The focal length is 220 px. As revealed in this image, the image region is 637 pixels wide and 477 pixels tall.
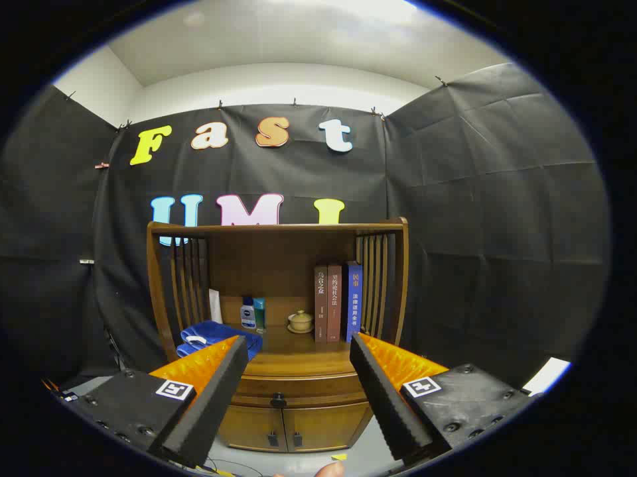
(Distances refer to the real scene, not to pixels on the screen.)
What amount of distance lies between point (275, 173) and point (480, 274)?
44.71 inches

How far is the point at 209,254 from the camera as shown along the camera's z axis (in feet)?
2.335

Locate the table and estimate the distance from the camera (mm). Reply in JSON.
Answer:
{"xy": [301, 361], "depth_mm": 469}

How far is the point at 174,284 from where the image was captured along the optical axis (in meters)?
0.457

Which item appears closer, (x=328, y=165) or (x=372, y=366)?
(x=372, y=366)

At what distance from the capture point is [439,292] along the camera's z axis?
0.881 metres

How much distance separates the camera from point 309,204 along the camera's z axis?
44.73 inches

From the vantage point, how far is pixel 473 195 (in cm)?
75.5

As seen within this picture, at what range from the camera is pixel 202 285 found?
0.645m

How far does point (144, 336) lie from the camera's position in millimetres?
886

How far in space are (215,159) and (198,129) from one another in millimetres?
322

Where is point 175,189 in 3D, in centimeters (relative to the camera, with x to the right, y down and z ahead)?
(-79.1, -33.1, 100.0)

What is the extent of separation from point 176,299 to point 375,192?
1.151 metres

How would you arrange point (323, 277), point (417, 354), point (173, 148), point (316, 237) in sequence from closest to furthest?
point (323, 277)
point (316, 237)
point (417, 354)
point (173, 148)

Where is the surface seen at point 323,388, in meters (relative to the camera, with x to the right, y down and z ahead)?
(0.021, 0.392, 0.384)

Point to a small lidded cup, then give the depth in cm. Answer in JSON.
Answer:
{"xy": [300, 322], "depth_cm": 64.7}

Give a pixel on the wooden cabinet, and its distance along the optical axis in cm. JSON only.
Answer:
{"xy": [278, 298], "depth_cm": 73.8}

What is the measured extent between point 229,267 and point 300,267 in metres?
0.253

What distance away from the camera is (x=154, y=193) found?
969 mm

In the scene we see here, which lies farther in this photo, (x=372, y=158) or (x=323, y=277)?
(x=372, y=158)

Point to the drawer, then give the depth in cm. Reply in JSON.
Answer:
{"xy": [298, 389], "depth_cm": 37.8}
